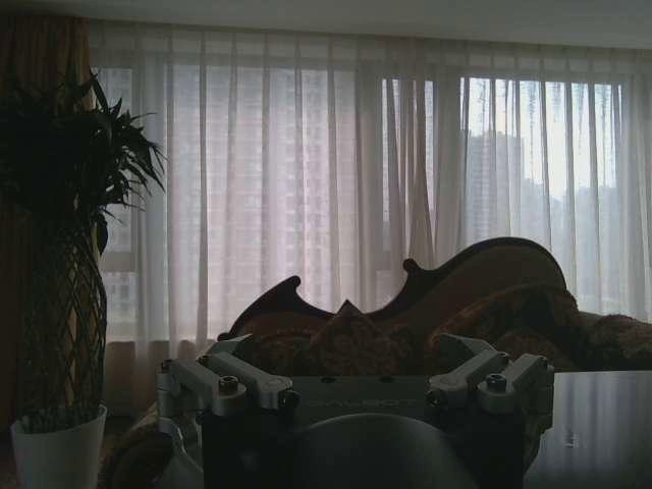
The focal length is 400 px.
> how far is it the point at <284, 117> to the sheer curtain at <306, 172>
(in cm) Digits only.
35
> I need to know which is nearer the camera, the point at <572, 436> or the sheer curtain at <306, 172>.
point at <572, 436>
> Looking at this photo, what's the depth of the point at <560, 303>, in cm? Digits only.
166
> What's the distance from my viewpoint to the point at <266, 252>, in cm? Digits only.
239
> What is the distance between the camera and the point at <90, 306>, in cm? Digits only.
164
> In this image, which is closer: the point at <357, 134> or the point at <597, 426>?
point at <597, 426>
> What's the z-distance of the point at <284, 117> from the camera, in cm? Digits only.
240
